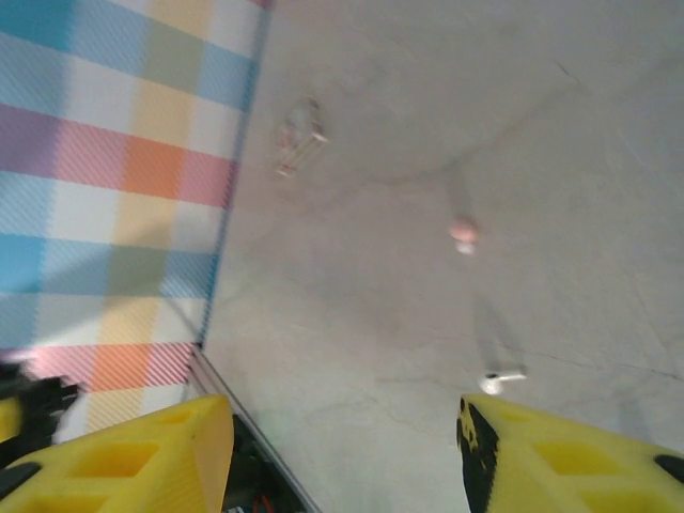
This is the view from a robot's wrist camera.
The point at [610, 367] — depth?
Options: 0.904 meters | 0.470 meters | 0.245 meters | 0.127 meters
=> 0.245 meters
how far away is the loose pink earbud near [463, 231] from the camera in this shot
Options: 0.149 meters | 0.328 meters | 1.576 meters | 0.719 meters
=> 0.328 meters
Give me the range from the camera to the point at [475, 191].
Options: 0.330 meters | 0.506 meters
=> 0.330 meters
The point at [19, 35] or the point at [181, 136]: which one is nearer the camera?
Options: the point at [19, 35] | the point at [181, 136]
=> the point at [19, 35]
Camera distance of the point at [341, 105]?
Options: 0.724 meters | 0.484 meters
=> 0.484 meters
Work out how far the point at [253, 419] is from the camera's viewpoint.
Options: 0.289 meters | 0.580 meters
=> 0.580 meters
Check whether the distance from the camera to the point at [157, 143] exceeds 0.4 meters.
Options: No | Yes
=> Yes
